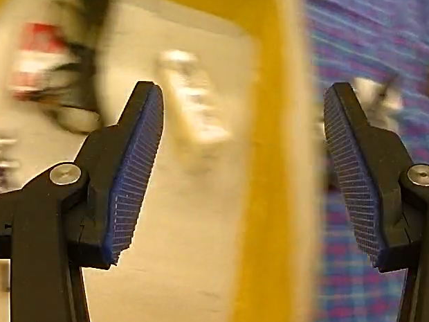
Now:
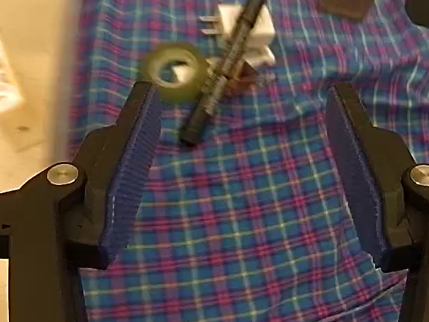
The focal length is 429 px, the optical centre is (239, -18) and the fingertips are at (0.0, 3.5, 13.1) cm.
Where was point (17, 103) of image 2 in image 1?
[226, 137]
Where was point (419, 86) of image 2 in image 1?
out of view
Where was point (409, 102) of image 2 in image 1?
out of view
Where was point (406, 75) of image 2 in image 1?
out of view
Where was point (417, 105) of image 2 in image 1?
out of view
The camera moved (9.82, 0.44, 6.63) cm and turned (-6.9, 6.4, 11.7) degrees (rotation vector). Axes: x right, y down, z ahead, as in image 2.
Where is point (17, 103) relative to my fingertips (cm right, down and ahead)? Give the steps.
Match in image 1: (226, 137)
Lens distortion: too large to triangulate
Estimated depth ≈ 20.5 cm
Right of the camera ≈ -12.1 cm
Down from the camera ≈ 6.6 cm
From the fingertips = (right, down, depth) - fingertips = (-12.1, 6.6, 20.5) - (0.0, 3.5, 13.1) = (-12.1, 3.1, 7.4) cm
Between the fingers? no
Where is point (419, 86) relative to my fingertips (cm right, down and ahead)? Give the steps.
Match in image 1: out of view, so can't triangulate
Estimated depth ≈ 32.4 cm
Right of the camera ≈ 14.9 cm
Down from the camera ≈ 8.6 cm
From the fingertips = (right, down, depth) - fingertips = (14.9, 8.6, 32.4) - (0.0, 3.5, 13.1) = (14.9, 5.1, 19.3) cm
Between the fingers? no
